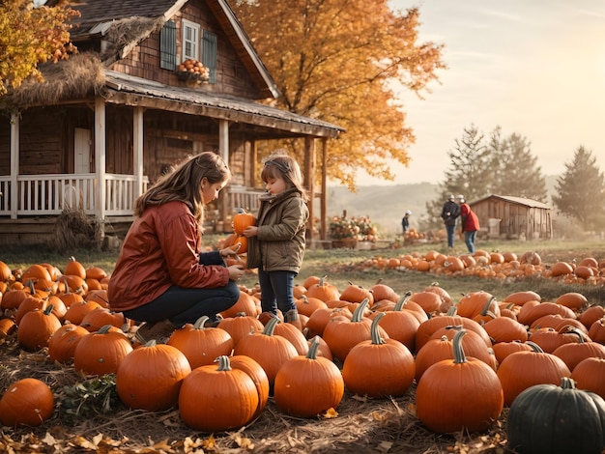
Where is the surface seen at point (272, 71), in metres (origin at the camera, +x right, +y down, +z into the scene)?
(-1.09, -5.56, 22.89)

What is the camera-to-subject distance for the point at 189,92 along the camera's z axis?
15.4 metres

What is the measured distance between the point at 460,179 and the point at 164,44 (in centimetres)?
3451

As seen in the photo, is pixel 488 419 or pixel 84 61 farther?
pixel 84 61

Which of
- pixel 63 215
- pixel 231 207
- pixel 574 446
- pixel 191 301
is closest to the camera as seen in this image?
pixel 574 446

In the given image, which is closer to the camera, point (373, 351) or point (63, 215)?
point (373, 351)

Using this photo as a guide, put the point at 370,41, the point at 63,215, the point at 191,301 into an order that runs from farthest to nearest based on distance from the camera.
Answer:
the point at 370,41
the point at 63,215
the point at 191,301

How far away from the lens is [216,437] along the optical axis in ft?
10.1

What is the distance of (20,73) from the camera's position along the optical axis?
293 inches

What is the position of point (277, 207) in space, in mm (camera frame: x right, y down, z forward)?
(-194, -156, 5016)

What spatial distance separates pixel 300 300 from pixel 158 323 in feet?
5.49

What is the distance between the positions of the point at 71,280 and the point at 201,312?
10.2 feet

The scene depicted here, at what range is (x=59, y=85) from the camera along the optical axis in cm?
1216

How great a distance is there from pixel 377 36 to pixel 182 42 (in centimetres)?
794

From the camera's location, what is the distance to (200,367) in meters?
3.34

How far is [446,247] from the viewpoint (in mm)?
16703

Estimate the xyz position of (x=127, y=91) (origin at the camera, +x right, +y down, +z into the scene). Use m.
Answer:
(-3.32, -2.57, 12.08)

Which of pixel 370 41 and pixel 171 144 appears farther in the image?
pixel 370 41

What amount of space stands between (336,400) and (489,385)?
2.62 feet

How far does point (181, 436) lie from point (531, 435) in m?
1.61

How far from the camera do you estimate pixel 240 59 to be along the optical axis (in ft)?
60.7

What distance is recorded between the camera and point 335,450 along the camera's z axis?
9.29ft

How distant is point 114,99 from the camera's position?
12141 millimetres
